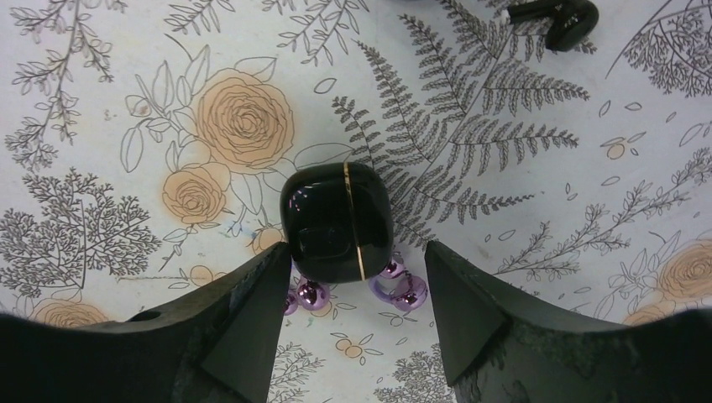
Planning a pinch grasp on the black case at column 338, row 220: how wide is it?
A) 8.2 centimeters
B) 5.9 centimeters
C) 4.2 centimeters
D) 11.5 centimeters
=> C)
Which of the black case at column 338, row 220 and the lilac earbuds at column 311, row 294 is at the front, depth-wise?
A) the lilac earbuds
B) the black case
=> B)
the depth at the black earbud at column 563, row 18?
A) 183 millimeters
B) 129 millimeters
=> B)
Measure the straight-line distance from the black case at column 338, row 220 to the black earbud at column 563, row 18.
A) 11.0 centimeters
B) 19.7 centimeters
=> A)
